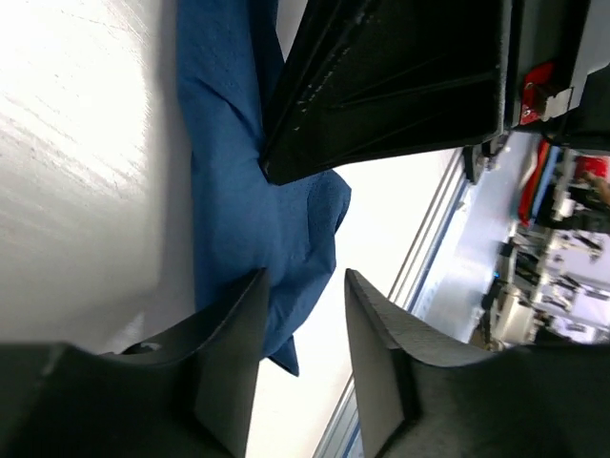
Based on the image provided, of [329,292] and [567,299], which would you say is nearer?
[329,292]

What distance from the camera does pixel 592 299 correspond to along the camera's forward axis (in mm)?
3688

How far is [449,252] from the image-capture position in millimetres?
445

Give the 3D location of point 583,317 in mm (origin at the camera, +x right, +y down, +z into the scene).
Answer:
(2829, 840, 3778)

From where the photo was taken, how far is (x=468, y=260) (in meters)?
0.56

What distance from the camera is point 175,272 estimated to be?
13.3 centimetres

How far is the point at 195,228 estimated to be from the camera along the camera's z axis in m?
0.13

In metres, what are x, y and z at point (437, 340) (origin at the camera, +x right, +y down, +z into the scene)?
(0.028, 0.023, 0.080)

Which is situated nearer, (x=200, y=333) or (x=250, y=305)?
(x=200, y=333)

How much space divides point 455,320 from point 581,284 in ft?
12.88

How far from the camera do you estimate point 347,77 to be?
11.3 centimetres

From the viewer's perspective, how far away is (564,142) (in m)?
0.39

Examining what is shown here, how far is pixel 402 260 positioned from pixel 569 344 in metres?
0.30

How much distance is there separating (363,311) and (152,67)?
0.09 m

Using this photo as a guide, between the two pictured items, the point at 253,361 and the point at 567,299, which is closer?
the point at 253,361

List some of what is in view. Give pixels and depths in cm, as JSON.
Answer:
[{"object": "napkin", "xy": [233, 191], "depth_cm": 13.1}]

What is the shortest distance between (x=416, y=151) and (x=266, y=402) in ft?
0.53

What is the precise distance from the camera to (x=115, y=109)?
10.0 cm
